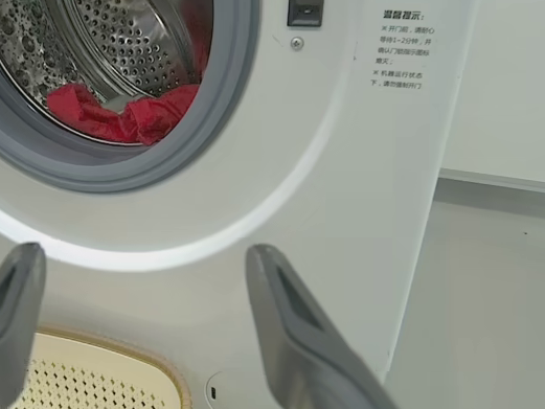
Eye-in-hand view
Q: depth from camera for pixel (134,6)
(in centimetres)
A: It's 75.3 centimetres away.
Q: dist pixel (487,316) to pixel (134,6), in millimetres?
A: About 673 millimetres.
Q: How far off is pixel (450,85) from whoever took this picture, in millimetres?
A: I'd say 350 millimetres.
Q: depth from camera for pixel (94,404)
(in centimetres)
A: Somewhere near 53.4 centimetres.
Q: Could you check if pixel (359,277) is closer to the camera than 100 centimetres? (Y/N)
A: Y
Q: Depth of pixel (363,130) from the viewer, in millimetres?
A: I'd say 371 millimetres.
